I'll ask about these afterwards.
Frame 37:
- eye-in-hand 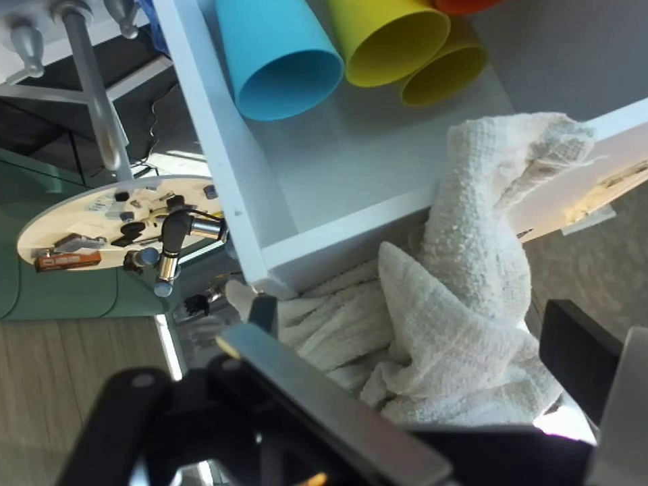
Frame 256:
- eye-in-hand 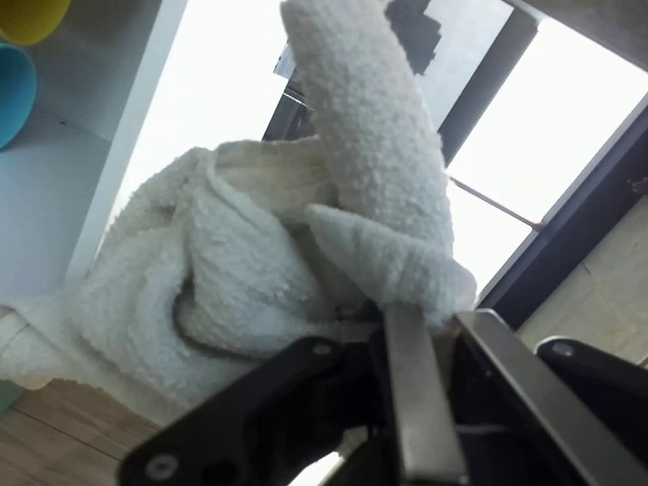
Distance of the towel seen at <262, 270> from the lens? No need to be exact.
roughly 144 mm

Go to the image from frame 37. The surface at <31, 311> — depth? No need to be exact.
roughly 2479 mm

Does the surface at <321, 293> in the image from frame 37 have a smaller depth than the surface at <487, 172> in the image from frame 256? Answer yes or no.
yes

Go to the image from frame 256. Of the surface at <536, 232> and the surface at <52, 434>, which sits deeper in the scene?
the surface at <536, 232>

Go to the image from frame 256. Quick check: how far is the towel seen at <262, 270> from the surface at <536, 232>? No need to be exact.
roughly 3491 mm

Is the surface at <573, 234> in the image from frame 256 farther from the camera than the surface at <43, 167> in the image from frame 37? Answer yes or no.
yes

